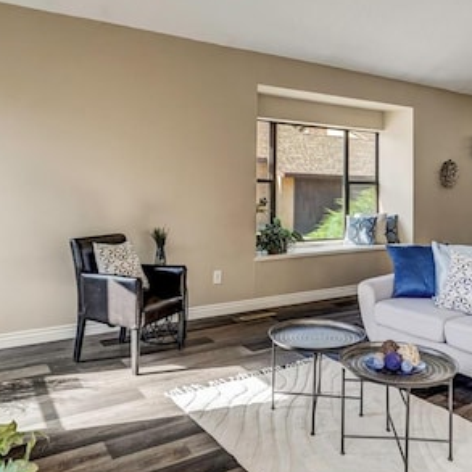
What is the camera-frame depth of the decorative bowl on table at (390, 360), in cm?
220.1
